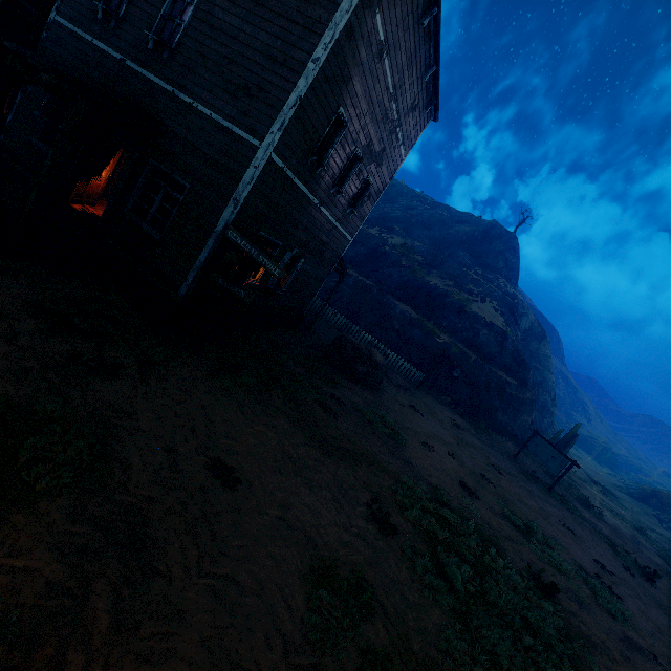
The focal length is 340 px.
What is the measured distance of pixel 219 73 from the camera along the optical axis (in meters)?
7.83

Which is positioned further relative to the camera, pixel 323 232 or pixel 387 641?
pixel 323 232

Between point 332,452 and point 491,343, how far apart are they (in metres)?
23.2

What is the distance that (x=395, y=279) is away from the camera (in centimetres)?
3053

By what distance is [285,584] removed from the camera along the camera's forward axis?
4.54m

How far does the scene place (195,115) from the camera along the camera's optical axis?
8047mm

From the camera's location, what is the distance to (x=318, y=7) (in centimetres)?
714

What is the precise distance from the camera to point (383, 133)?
1153cm

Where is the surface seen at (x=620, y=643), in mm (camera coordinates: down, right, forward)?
(7753, 7172, 8453)

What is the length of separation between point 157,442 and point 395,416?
990 centimetres

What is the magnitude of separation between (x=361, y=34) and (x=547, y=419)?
45.2m

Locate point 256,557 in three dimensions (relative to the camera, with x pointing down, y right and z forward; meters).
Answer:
(3.05, -1.09, 4.61)

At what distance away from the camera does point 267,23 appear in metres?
7.47

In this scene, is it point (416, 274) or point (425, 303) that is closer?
point (425, 303)

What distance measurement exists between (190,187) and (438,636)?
10201 mm

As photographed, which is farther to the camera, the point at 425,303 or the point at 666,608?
the point at 425,303

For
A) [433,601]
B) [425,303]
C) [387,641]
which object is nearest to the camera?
[387,641]

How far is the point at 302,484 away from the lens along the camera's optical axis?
6.58 metres

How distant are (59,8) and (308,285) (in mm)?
10710

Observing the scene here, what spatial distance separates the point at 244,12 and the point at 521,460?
24977 millimetres

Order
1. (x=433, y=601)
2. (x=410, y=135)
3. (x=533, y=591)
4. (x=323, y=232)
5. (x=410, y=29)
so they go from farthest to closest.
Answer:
(x=410, y=135), (x=323, y=232), (x=410, y=29), (x=533, y=591), (x=433, y=601)

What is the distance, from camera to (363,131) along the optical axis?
1038 cm

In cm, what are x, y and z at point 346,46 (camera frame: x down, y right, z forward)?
(-654, 25, 759)
